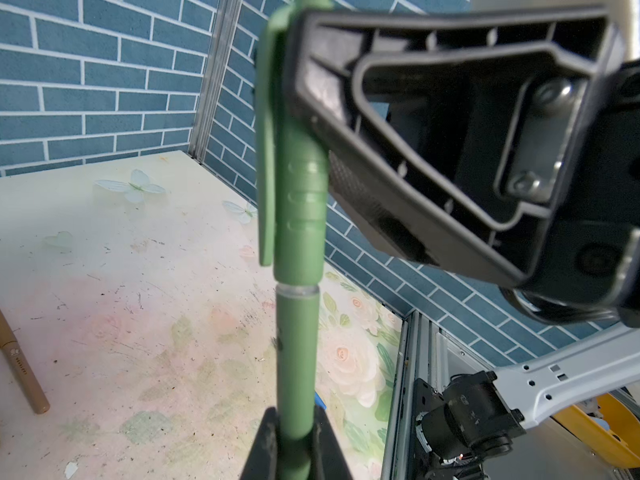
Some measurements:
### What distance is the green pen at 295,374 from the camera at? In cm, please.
7.0 centimeters

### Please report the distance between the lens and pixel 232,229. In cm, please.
57.9 centimeters

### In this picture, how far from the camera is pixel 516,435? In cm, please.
34.0 centimeters

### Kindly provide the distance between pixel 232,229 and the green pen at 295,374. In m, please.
0.546 meters

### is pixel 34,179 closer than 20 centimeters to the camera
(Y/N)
N

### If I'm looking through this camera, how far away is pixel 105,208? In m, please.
0.443 meters

